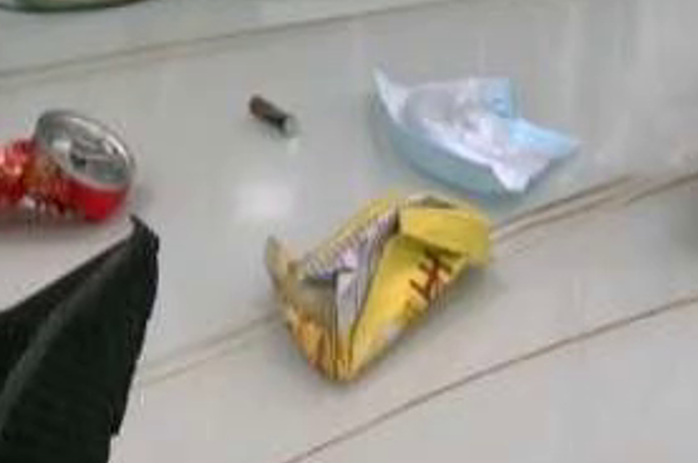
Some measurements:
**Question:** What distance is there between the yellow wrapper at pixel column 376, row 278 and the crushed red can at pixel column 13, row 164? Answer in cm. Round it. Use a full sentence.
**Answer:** Measured point to point, the yellow wrapper at pixel column 376, row 278 and the crushed red can at pixel column 13, row 164 are 24 cm apart.

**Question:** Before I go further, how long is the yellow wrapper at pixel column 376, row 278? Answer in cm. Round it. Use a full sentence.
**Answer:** Measured along its longest side, the yellow wrapper at pixel column 376, row 278 is about 10 cm.

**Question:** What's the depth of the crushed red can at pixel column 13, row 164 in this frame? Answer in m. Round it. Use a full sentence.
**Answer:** The crushed red can at pixel column 13, row 164 has a depth from the camera of 0.45 m.

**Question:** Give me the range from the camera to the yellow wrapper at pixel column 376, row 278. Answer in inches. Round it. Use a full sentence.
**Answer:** Looking through the camera, the yellow wrapper at pixel column 376, row 278 is about 13 in away.

